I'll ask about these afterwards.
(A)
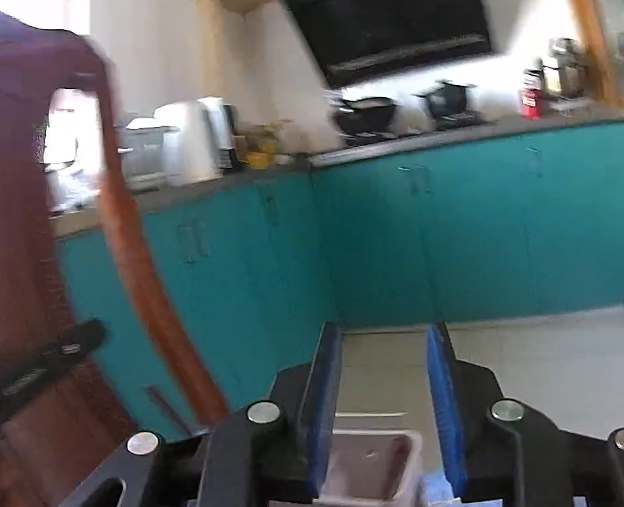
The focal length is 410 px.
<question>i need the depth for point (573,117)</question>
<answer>Close to 1.16 m.</answer>
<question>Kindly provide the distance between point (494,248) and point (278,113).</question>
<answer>I get 1.37 m.</answer>
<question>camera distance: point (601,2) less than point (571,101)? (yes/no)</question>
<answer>Yes</answer>
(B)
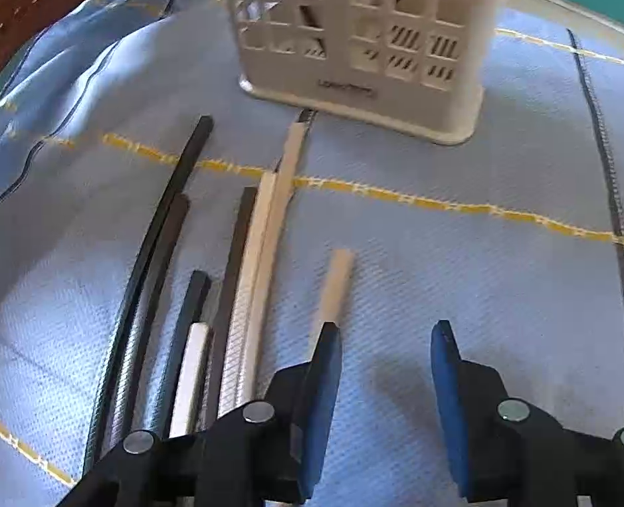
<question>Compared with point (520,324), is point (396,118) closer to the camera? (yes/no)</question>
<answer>No</answer>
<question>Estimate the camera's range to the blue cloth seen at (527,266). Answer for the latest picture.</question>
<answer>About 0.16 m.</answer>
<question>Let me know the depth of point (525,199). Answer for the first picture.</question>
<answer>About 1.32 m.</answer>
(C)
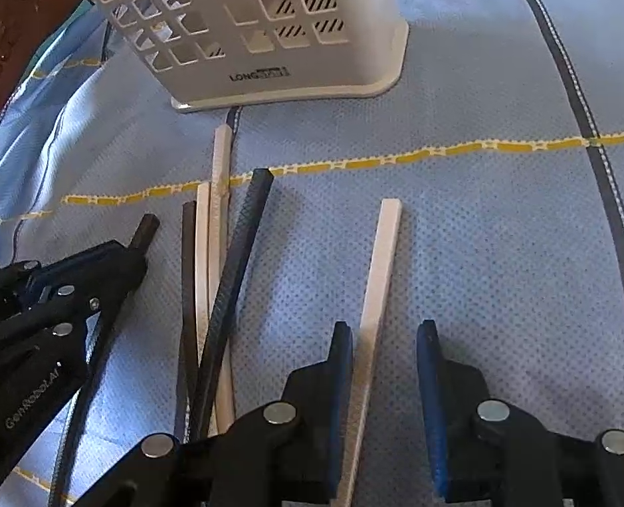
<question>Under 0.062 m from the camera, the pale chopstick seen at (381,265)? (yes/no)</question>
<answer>No</answer>
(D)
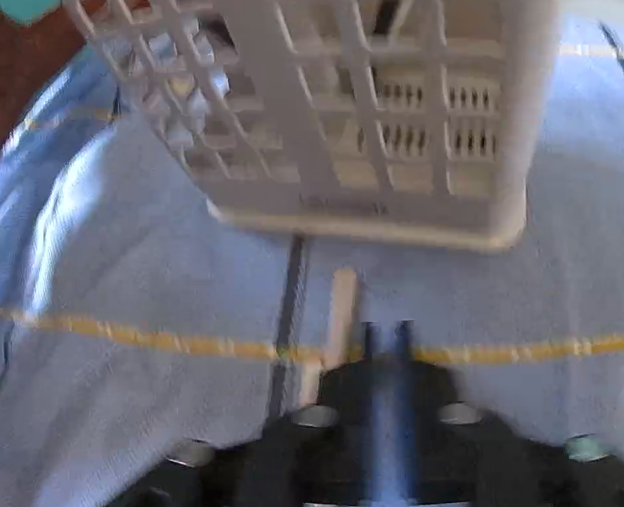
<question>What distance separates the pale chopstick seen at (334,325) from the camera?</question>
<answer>Approximately 0.14 m.</answer>
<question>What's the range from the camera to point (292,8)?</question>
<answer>Point (292,8) sits about 0.08 m away.</answer>
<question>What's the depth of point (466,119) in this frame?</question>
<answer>About 0.09 m.</answer>
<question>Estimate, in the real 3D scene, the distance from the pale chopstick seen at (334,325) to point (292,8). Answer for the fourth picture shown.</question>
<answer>Just about 0.10 m.</answer>
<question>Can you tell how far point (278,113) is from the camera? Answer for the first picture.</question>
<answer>Estimated at 2.17 m.</answer>
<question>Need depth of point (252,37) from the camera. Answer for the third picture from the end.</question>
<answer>The depth is 0.20 m.</answer>
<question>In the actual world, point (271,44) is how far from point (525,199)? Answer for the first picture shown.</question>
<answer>Around 1.61 m, point to point.</answer>
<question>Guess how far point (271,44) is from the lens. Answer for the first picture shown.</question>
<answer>That's 2.09 m.</answer>
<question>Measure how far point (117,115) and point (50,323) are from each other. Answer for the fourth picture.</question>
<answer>I get 0.14 m.</answer>
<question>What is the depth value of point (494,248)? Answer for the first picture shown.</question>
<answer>About 1.43 m.</answer>
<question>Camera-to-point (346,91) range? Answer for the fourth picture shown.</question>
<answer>Approximately 0.10 m.</answer>
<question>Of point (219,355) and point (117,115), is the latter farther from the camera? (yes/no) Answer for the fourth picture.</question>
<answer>Yes</answer>
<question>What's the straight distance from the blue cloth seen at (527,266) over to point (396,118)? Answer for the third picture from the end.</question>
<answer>Looks like 0.10 m.</answer>
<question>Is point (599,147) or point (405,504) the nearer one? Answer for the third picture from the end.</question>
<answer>Going with point (405,504).</answer>
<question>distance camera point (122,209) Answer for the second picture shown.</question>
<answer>Maybe 0.19 m.</answer>
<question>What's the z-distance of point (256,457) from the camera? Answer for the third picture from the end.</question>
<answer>The camera is 0.07 m from point (256,457).</answer>
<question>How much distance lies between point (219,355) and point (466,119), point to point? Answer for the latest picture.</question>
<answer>Around 0.11 m, point to point.</answer>
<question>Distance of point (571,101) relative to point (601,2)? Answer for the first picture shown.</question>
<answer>About 0.49 m apart.</answer>
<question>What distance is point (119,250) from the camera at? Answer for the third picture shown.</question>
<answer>0.17 m, roughly.</answer>
